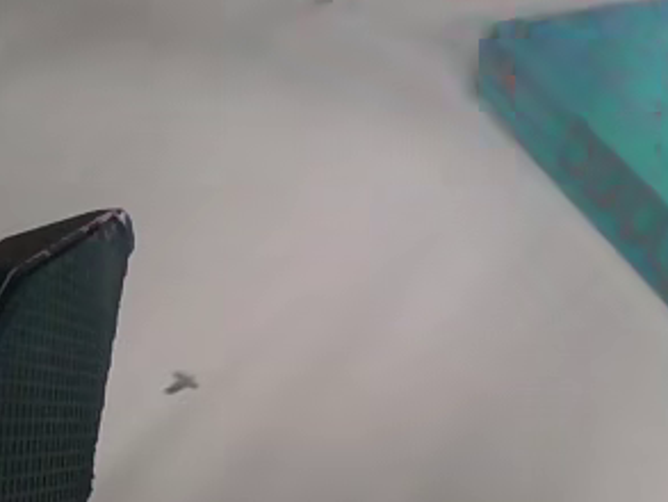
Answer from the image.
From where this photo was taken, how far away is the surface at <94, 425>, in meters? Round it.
0.09
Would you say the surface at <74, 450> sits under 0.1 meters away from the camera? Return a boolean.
true
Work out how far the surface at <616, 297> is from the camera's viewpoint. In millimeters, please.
292
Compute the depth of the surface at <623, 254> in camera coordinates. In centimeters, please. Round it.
30
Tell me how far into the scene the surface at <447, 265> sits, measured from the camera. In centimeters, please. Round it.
29
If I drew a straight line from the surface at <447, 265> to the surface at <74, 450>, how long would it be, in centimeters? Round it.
22
